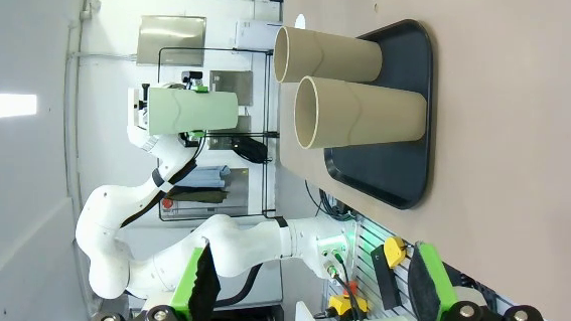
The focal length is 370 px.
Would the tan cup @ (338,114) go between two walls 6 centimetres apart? No
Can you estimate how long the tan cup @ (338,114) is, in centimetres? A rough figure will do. 17
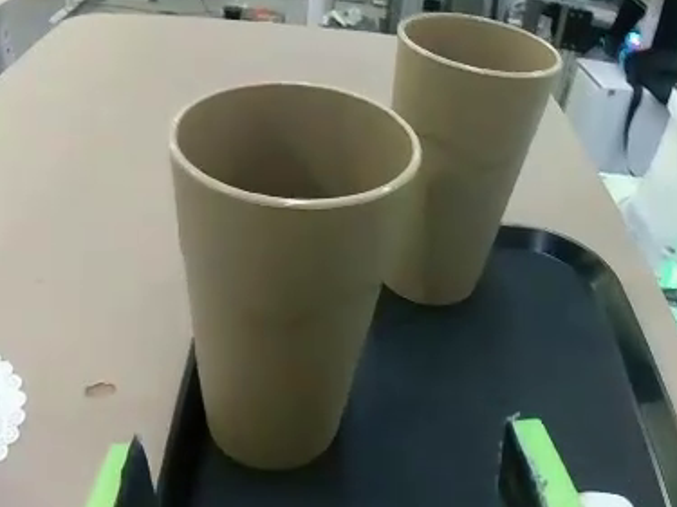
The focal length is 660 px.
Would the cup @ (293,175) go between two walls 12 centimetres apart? Yes
